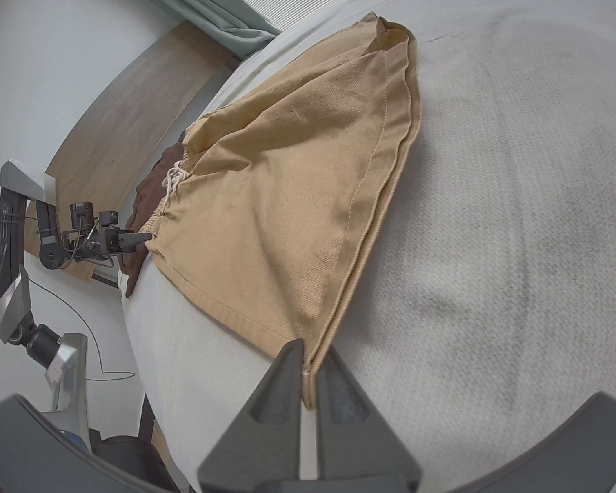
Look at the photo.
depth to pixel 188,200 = 30.7 centimeters
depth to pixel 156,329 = 24.0 centimeters
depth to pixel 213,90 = 95.5 centimeters
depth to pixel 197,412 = 13.6 centimeters
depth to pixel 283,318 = 11.8 centimeters
